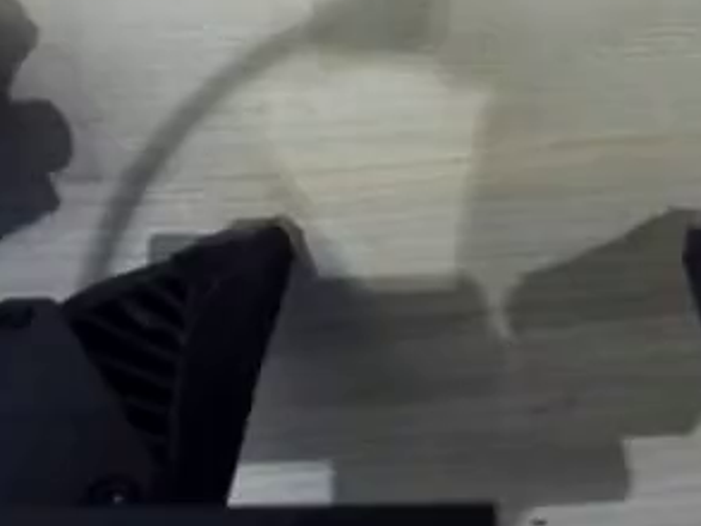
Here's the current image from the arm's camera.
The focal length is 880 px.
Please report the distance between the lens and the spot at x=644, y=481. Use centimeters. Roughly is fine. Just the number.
22
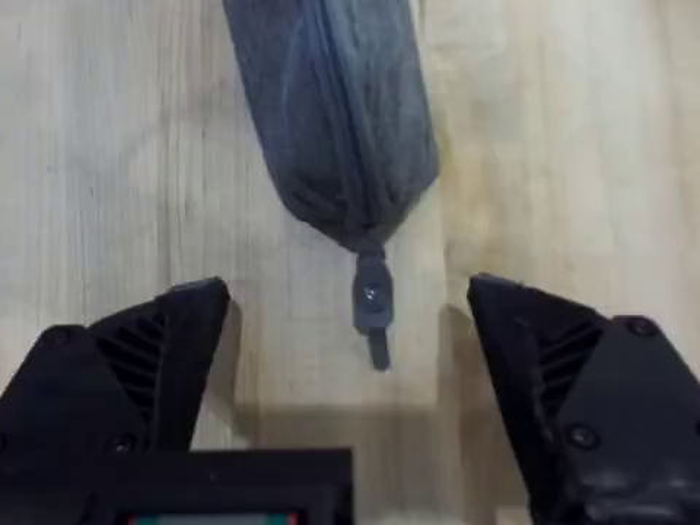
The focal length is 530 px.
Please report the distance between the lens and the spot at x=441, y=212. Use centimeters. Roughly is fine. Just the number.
27
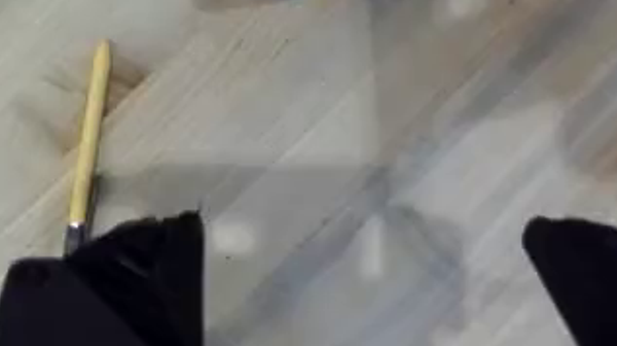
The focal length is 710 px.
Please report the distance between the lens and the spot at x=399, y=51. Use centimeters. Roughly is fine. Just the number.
45
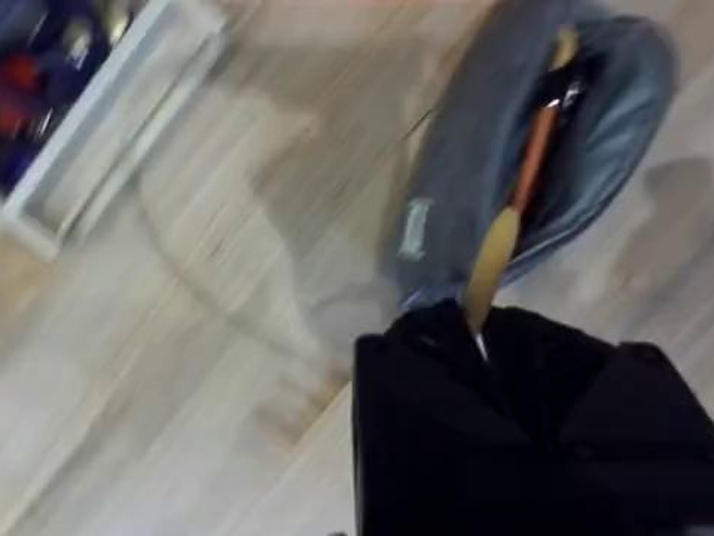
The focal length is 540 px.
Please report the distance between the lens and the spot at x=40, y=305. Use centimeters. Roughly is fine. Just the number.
40
